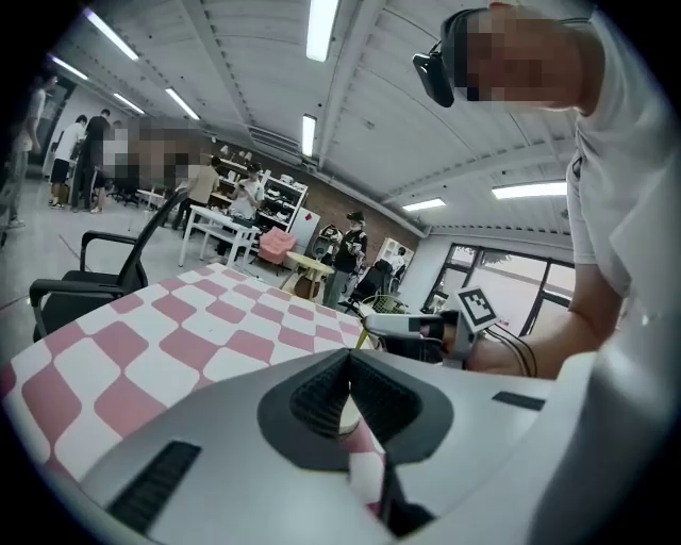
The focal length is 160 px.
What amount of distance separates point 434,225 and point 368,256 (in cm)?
229.6

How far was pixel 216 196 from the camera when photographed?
3.077 m

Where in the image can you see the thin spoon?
[362,336]

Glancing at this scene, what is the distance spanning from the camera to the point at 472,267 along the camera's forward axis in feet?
10.863

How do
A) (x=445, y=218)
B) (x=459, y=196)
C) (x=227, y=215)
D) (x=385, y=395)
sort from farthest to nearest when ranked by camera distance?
(x=445, y=218), (x=459, y=196), (x=227, y=215), (x=385, y=395)

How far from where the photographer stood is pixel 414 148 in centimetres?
200.1

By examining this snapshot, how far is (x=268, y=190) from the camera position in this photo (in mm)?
3373

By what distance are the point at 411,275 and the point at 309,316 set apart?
4988 millimetres

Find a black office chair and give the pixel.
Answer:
[96,278]

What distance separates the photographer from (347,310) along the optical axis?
2829 mm

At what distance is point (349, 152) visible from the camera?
287.3 centimetres

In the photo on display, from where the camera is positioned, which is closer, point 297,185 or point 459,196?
point 459,196

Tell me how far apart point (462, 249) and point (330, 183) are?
396.3cm

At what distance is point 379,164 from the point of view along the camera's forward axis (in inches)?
113.20

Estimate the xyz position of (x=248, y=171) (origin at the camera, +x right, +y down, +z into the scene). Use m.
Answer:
(-1.355, -1.436, 1.897)

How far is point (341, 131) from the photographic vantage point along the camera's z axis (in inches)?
89.91

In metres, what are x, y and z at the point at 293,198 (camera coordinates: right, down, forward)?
(-1.225, -1.807, 3.670)

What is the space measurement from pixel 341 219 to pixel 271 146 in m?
2.572

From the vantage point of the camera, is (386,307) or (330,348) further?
(386,307)
